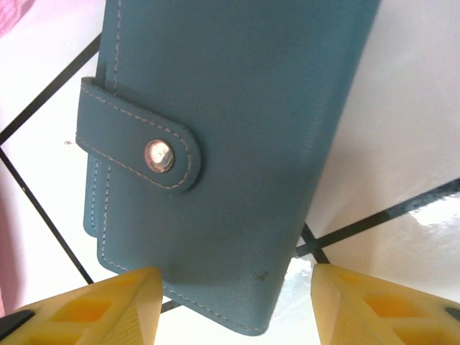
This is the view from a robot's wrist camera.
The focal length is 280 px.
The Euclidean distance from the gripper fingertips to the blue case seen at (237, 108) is 2.2 in.
